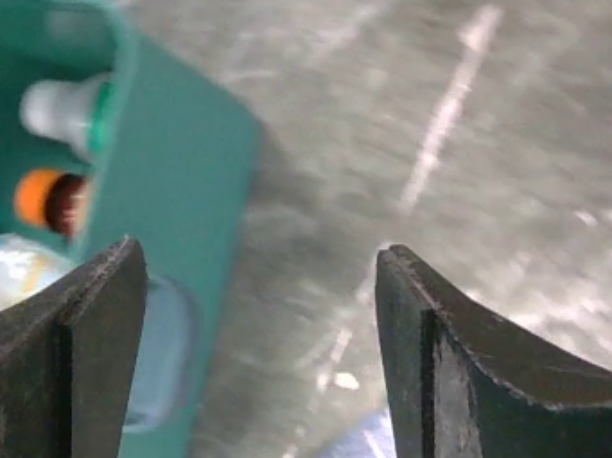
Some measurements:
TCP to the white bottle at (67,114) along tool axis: 14.8 cm
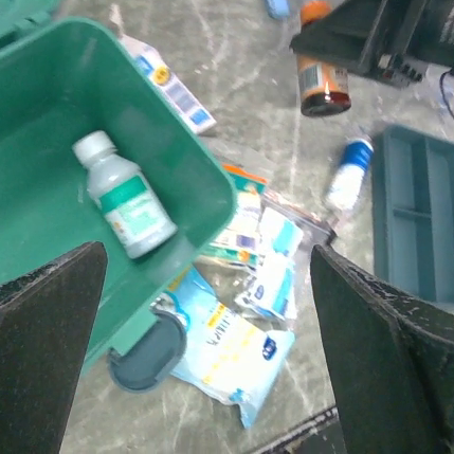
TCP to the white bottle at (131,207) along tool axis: 11.6 cm
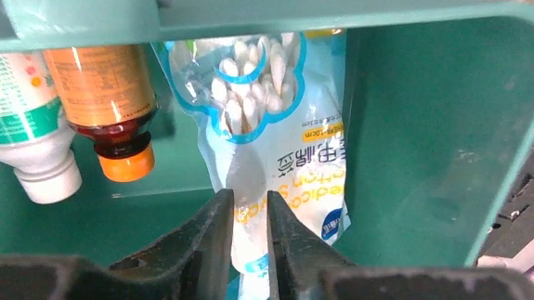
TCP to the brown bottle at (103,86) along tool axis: 4.2 cm
